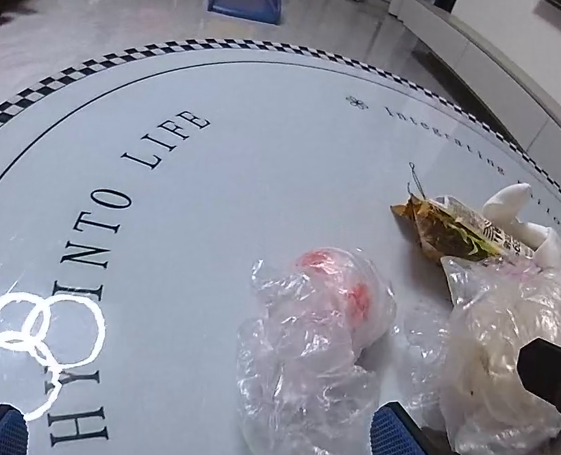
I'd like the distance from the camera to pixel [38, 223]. About 7.8 inches.
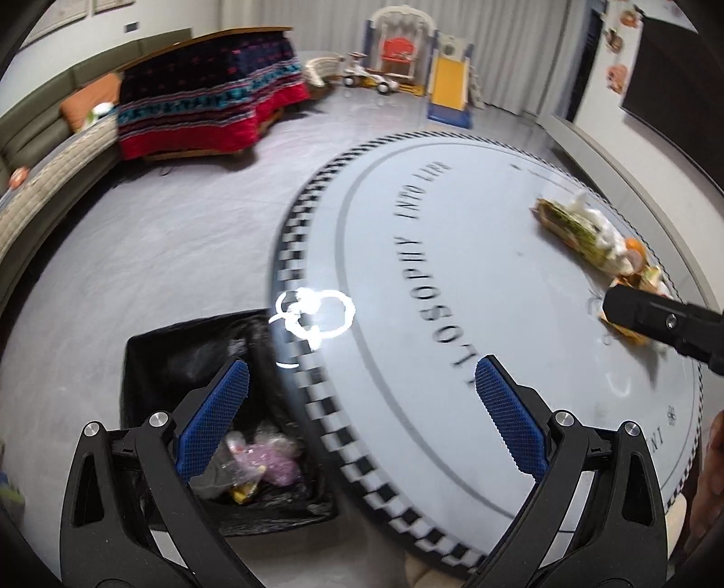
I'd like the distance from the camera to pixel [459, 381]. About 7.8 inches.
